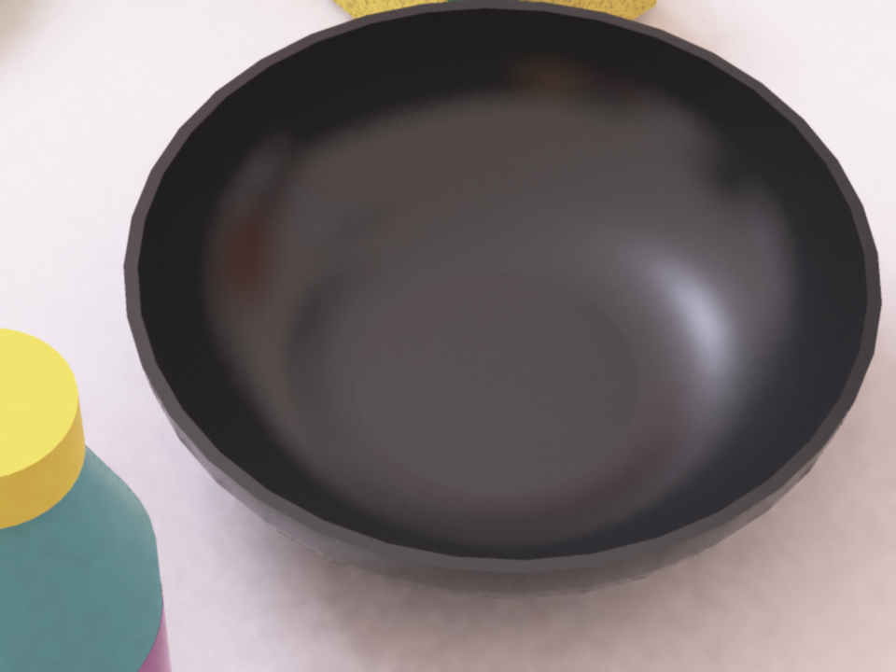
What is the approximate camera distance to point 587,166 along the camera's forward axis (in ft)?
2.012

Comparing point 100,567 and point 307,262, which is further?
point 307,262

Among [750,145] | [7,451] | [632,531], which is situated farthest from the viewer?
[750,145]

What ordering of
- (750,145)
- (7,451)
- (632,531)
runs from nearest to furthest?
(7,451) → (632,531) → (750,145)

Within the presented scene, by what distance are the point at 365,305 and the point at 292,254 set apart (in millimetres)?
20

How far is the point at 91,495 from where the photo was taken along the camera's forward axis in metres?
0.420

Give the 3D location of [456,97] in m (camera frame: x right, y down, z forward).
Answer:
(0.002, -0.056, 0.613)

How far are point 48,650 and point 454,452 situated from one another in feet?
0.549

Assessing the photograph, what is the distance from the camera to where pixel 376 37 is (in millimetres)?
602

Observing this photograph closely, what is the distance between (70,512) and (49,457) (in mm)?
18

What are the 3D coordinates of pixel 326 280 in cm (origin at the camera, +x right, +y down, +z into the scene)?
(-2.8, -1.3, 60.0)

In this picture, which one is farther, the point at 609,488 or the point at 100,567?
the point at 609,488

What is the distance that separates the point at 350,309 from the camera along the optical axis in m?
0.597

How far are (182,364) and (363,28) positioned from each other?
0.308 feet

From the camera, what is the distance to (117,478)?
1.433ft

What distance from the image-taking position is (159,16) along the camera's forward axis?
2.176 ft

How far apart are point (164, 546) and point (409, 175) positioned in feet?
0.364

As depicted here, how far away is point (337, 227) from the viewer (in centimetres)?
60.5

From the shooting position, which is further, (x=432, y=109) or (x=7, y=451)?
(x=432, y=109)

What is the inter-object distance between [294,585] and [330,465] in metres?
0.030

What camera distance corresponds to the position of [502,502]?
1.849 feet

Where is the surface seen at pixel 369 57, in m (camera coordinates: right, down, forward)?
(-0.018, -0.064, 0.605)

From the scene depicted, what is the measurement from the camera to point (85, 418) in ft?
1.906
